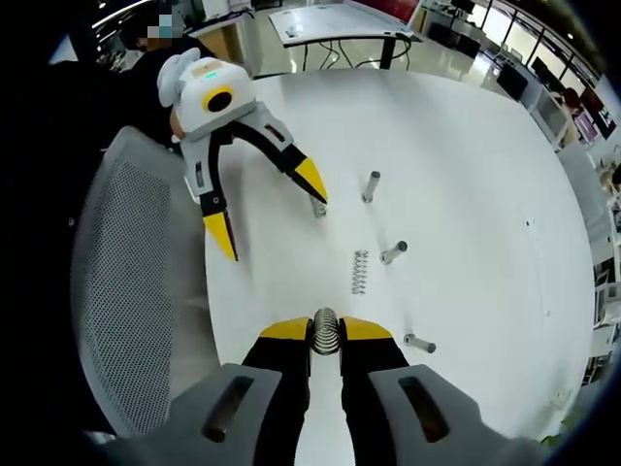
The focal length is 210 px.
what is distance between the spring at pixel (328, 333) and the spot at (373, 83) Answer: Close to 50.1 centimeters.
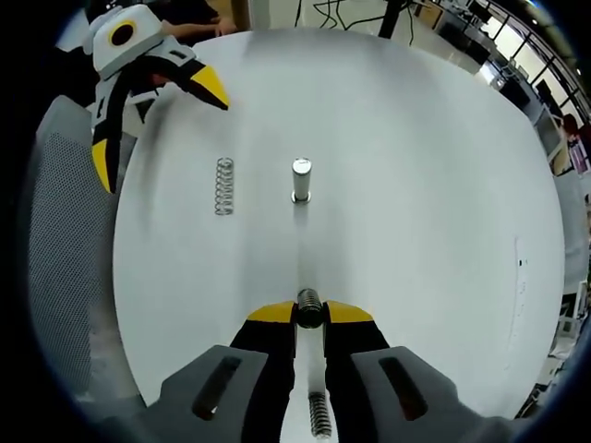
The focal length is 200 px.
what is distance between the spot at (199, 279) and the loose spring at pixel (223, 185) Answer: Close to 8.9 centimeters.
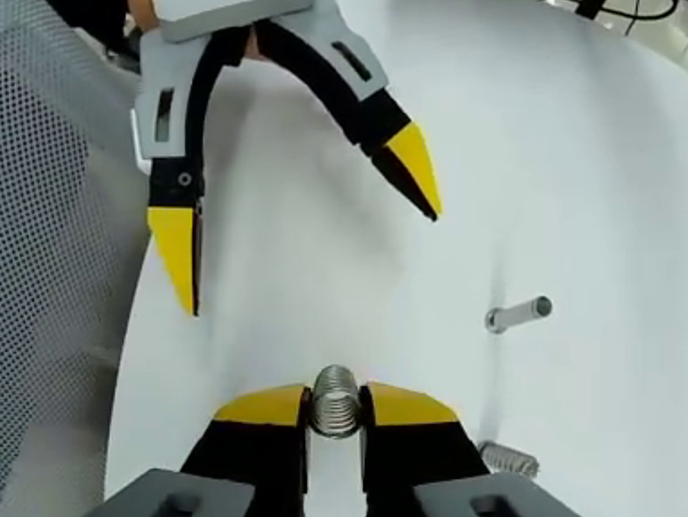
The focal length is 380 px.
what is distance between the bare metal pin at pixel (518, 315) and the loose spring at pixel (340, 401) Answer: Close to 12.9 centimeters.
